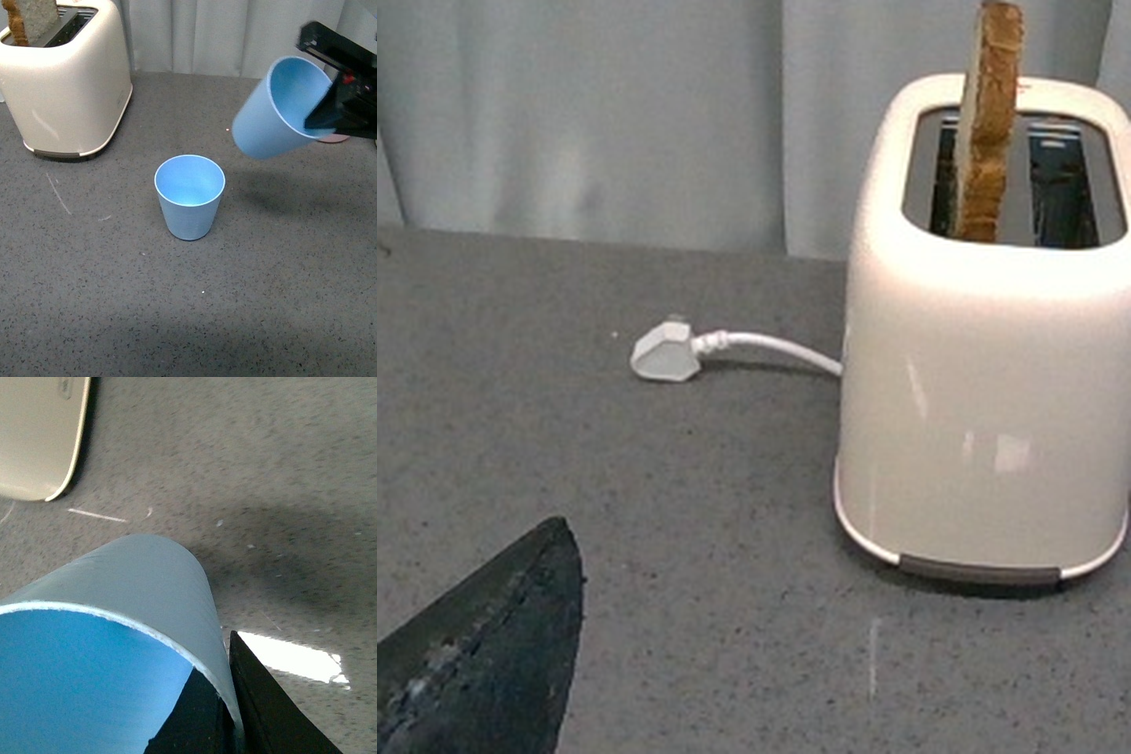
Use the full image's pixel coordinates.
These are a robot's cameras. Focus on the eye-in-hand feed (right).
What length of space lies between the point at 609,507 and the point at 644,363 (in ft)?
0.360

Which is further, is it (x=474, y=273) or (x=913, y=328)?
(x=474, y=273)

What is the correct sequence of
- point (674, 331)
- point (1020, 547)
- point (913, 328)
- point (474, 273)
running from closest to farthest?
point (913, 328) < point (1020, 547) < point (674, 331) < point (474, 273)

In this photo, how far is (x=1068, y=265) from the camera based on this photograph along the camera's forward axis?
0.383 m

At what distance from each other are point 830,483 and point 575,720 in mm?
172

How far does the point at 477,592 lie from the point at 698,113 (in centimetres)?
64.5

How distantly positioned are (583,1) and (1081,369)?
431mm

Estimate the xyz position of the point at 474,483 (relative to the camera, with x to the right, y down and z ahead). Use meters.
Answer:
(-0.136, 0.053, 0.553)

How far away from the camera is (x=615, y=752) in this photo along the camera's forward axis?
0.415 m

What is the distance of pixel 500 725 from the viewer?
8.7 cm

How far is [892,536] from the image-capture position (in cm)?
45.8

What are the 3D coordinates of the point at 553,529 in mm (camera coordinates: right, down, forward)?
(-18, 14, 101)

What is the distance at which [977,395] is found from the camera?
40.8 cm

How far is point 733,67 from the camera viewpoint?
2.241ft

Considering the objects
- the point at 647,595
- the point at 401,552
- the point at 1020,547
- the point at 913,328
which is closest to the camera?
the point at 913,328

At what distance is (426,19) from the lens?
71.0cm

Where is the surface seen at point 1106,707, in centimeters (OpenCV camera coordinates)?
(14.2, 13.4, 41.5)

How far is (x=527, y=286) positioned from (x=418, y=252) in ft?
0.311

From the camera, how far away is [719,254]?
29.21 inches

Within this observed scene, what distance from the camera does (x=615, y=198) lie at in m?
0.752

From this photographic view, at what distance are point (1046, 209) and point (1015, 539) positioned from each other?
179mm

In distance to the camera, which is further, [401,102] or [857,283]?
[401,102]

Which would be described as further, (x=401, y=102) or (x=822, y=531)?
(x=401, y=102)
